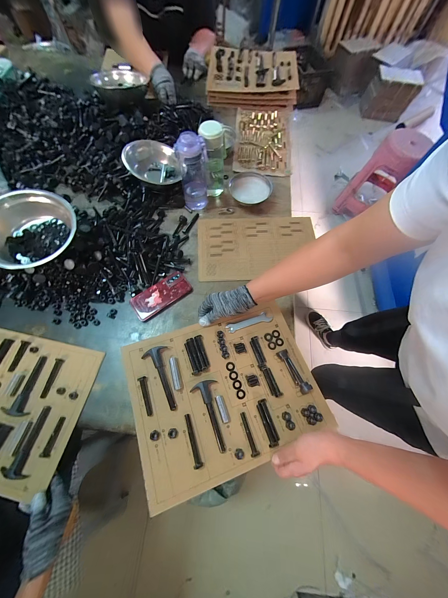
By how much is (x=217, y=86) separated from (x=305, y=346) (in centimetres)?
146.2

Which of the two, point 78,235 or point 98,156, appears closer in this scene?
point 78,235

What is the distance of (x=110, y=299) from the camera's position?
1.972ft

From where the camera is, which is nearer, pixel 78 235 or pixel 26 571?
pixel 26 571

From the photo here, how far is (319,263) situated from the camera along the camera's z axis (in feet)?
1.282

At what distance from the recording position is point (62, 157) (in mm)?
809

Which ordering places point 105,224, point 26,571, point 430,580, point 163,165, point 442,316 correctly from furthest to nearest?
point 430,580
point 163,165
point 105,224
point 26,571
point 442,316

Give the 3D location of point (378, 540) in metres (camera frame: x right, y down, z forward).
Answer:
(0.773, 1.206, 1.046)

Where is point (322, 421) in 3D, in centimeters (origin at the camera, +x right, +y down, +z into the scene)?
(20.3, 25.2, 43.1)

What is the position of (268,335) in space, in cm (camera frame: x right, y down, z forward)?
(10.8, 8.9, 51.0)

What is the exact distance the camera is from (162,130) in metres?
0.824

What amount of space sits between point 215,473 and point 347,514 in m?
1.234

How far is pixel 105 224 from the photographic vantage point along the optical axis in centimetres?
62.3

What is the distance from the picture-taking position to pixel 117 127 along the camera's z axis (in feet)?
2.547

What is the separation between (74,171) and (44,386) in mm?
724

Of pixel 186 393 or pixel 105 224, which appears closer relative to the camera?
pixel 186 393

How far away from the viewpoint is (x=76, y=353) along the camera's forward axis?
0.550 m

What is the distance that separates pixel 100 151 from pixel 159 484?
3.397 feet

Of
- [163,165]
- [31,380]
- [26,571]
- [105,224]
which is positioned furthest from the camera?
[163,165]

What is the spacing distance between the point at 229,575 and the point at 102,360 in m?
1.213

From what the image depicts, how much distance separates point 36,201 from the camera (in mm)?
559

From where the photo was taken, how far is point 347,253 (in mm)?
360

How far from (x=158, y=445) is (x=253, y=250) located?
561 millimetres
